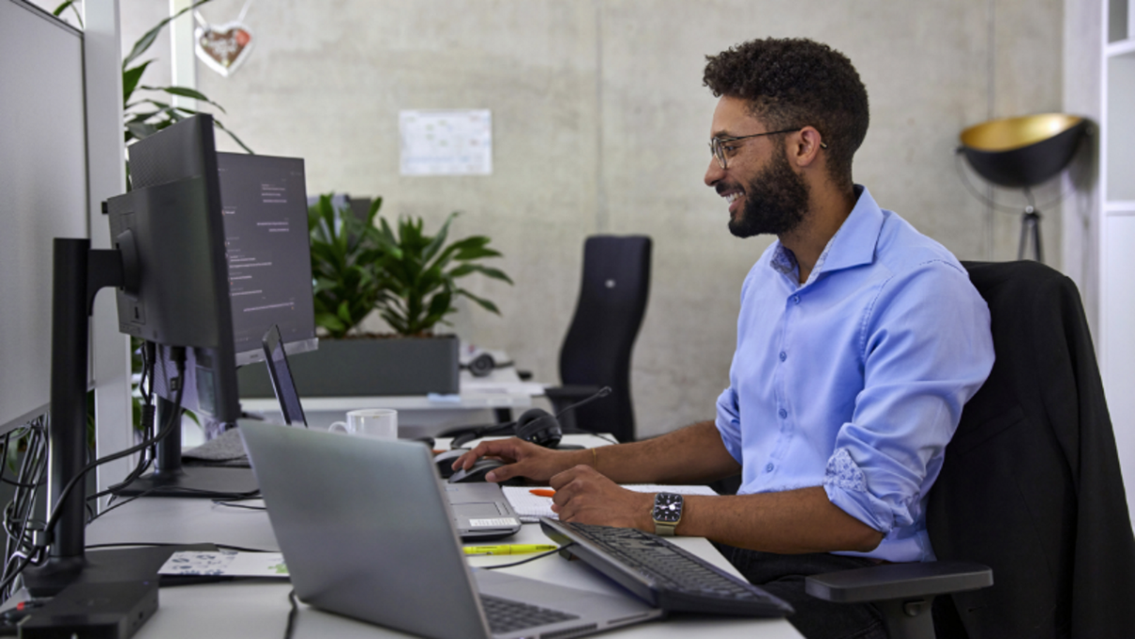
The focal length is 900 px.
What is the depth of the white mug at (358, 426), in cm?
153.4
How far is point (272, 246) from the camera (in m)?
1.55
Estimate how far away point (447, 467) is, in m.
1.56
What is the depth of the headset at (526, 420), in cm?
168.4
